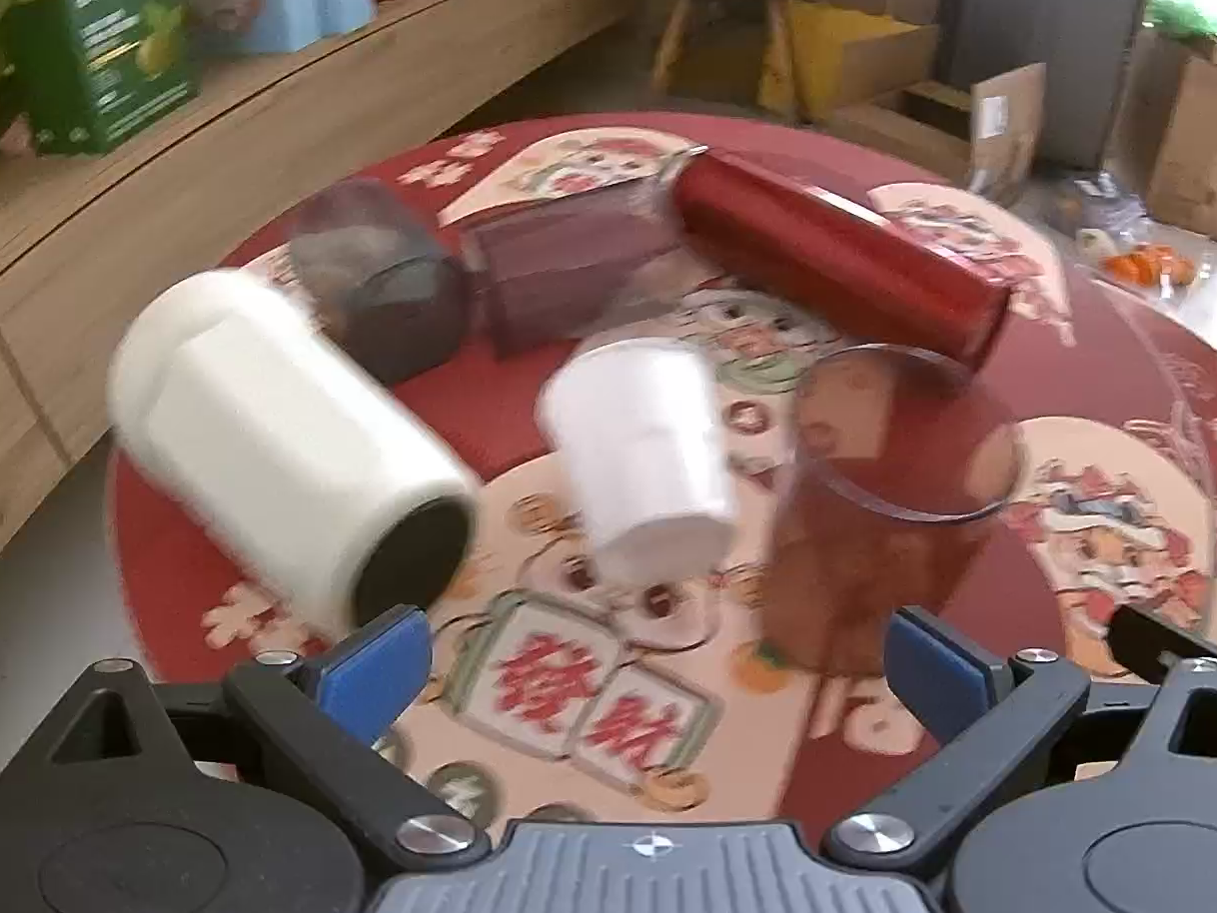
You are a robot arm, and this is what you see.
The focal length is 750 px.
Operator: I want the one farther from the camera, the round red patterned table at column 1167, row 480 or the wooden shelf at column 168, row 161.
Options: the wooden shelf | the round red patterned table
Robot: the wooden shelf
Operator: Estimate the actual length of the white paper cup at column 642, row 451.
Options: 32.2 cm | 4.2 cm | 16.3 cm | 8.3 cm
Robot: 8.3 cm
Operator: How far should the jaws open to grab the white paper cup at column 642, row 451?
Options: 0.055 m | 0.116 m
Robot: 0.055 m
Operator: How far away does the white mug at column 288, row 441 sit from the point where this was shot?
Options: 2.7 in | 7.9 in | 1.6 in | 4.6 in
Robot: 7.9 in
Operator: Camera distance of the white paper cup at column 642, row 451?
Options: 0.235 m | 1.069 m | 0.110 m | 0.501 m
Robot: 0.235 m
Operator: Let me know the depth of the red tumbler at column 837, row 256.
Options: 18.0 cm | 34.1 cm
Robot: 34.1 cm
